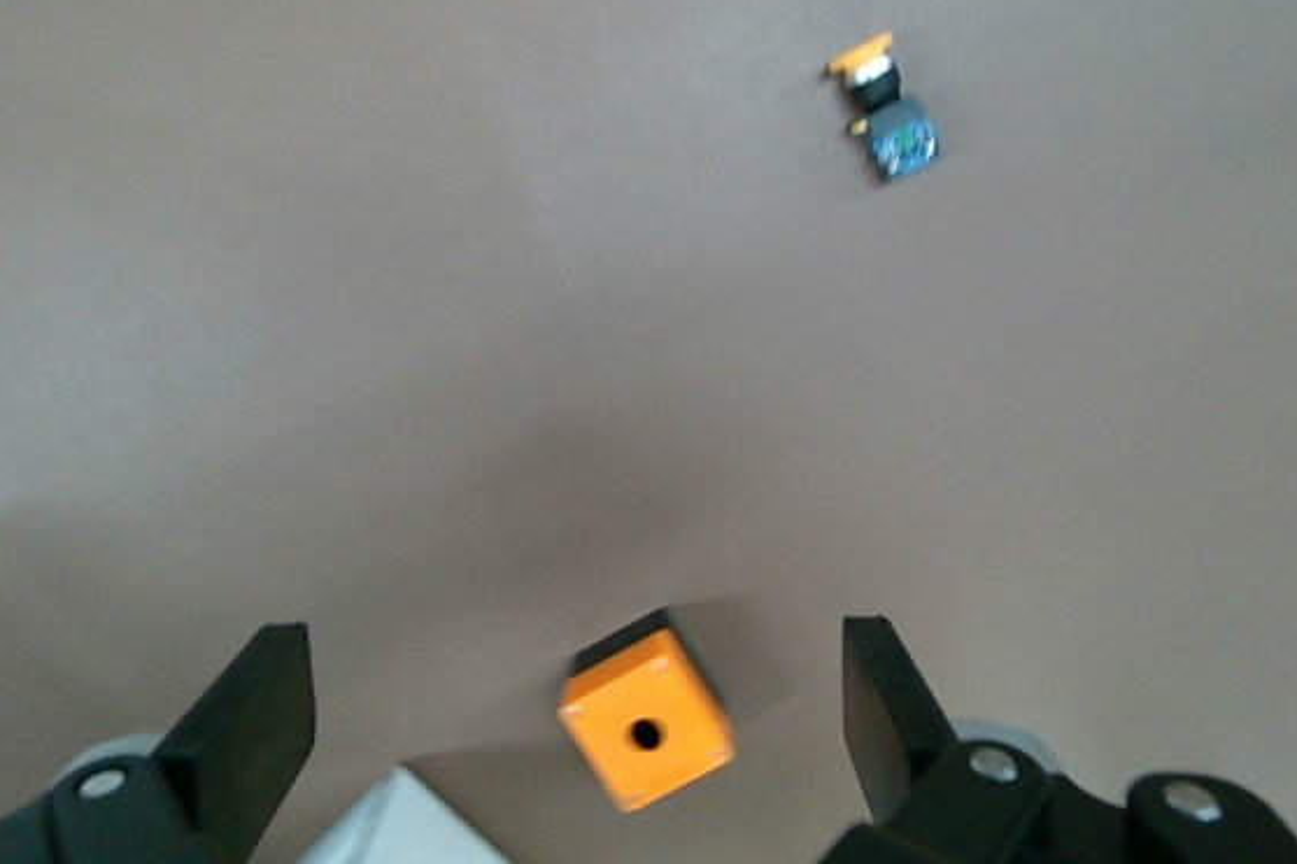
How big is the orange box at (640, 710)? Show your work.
Real size: about 9.8 cm
Edge pixels: (600, 641), (684, 786)
Apparent size = sqrt((684 - 600)^2 + (786 - 641)^2) = 168 px
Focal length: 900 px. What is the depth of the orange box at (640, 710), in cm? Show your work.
Distance = focal length * real size / apparent size = 900 * 9.8 / 168 = 52.5 cm
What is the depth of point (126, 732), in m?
0.607
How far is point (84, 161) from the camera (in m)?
0.556
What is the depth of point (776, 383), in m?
0.559
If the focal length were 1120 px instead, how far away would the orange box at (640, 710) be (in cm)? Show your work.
Distance = focal length * real size / apparent size = 1120 * 9.8 / 168 = 65.3 cm
